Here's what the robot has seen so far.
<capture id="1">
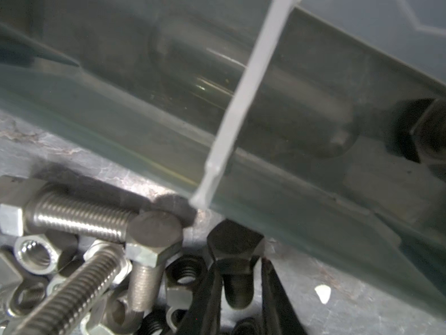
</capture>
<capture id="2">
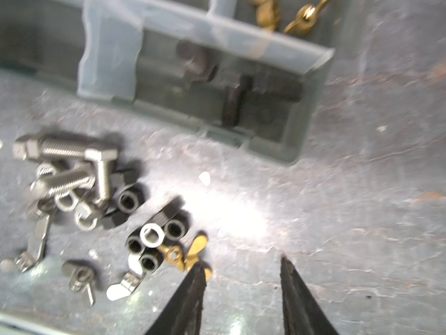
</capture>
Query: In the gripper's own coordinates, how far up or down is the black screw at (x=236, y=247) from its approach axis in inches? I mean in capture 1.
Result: 0.6 inches up
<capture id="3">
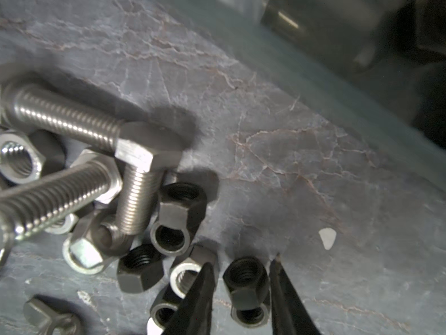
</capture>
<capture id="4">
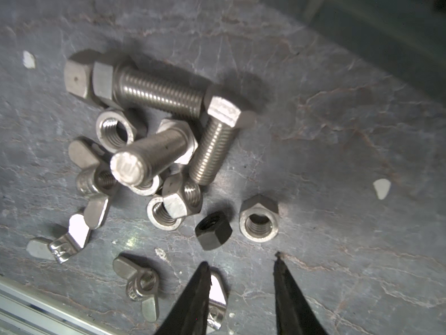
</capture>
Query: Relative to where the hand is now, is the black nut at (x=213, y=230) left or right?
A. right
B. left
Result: B
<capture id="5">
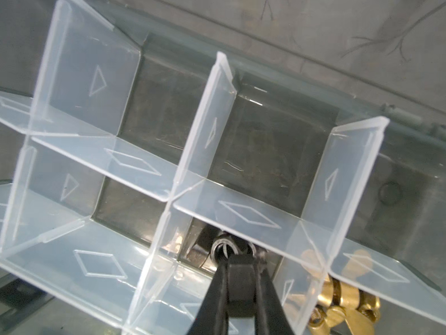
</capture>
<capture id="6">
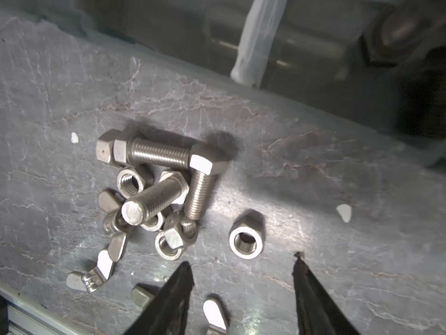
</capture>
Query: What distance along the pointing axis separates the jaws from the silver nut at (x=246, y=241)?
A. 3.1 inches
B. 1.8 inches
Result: B
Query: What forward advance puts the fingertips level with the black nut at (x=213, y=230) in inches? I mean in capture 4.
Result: 0.9 inches
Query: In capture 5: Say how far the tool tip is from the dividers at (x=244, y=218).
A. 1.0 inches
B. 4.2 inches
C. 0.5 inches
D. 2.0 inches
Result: A
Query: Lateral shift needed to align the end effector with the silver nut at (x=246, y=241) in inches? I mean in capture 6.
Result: 0.2 inches to the right
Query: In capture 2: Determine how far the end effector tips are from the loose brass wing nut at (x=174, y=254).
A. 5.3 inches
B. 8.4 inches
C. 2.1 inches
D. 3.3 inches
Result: A
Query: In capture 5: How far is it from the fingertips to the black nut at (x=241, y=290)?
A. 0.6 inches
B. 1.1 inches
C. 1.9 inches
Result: A
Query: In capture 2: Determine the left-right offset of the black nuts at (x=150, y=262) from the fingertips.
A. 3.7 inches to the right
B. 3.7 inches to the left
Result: B
